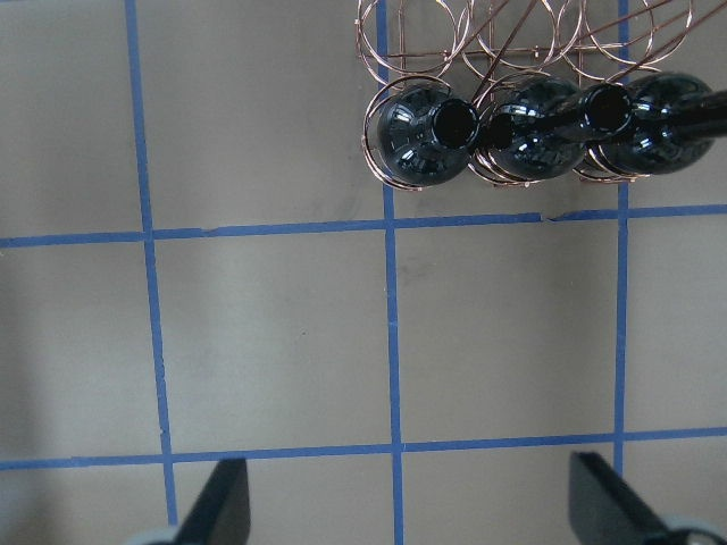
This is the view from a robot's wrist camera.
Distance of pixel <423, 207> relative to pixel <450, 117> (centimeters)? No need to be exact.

26 cm

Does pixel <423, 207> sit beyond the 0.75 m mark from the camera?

No

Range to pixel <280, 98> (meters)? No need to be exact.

0.52 m

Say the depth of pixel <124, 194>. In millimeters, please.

532 mm

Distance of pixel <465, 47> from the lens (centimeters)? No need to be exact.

49 cm

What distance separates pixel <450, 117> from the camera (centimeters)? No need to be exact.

28 cm

